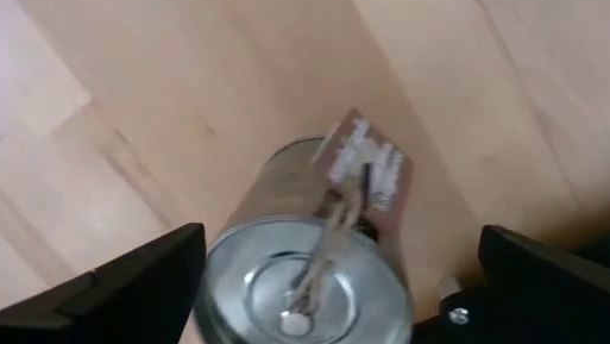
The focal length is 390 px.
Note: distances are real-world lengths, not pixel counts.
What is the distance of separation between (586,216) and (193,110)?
207mm

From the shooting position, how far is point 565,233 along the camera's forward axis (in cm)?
19.4

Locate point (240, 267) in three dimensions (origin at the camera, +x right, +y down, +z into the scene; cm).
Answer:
(-2.1, 3.2, 12.9)

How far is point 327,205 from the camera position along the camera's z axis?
118 mm

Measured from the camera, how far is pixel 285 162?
172 millimetres

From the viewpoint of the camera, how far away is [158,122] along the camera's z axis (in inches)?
8.10

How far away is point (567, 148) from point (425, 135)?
0.067 meters

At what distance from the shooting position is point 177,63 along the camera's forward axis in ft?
0.634

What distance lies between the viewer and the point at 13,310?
0.062 metres

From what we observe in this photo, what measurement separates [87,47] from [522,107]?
0.215 metres

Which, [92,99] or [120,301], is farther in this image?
[92,99]

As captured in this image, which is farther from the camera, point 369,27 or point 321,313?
point 369,27

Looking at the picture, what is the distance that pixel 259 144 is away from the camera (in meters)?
0.202

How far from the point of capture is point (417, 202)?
20.0cm

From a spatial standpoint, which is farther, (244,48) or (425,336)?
(425,336)

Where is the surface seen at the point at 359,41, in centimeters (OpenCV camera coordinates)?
(2.5, -6.0, 17.7)

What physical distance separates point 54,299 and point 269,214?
0.208 ft
